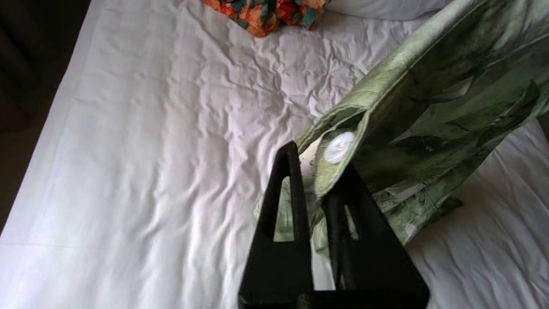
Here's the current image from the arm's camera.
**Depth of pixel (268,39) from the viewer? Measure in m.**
About 0.771 metres.

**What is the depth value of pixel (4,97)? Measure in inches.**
Roughly 40.2 inches from the viewpoint.

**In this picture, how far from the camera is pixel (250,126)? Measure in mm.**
It's 637 millimetres away.

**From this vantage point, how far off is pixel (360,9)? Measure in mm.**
829 millimetres or so.

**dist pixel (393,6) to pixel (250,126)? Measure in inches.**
Around 21.7 inches.

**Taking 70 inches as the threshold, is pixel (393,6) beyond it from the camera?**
no

